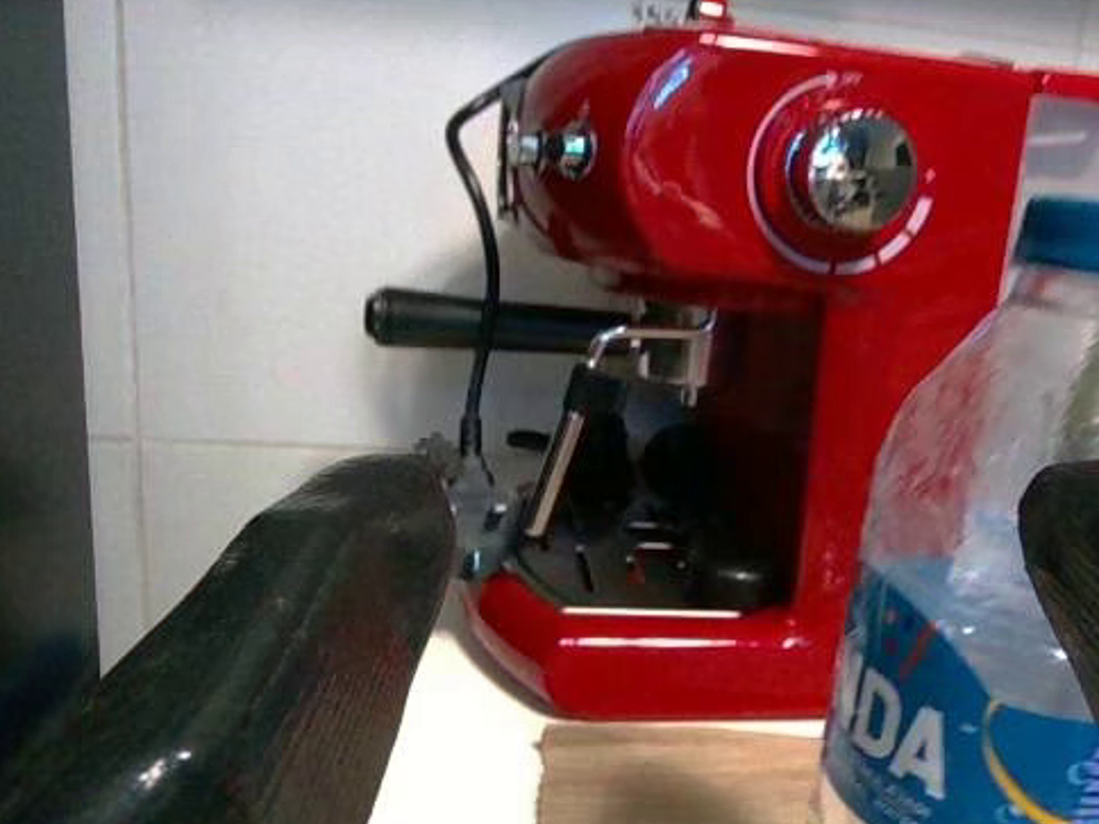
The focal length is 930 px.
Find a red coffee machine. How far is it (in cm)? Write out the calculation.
Position in the image: (795, 203)
Opposite edges: (502, 664), (841, 45)
Size in the image = sqrt((841 - 502)^2 + (664 - 45)^2) = 706 px
Physical size: about 28.0 cm
Depth = focal length * physical size / size in the image = 930 * 28.0 / 706 = 36.9 cm
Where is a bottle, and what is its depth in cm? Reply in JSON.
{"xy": [972, 820], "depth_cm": 15.5}
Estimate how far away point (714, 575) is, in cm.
40.3
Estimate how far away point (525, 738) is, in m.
0.355
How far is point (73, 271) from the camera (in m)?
0.487
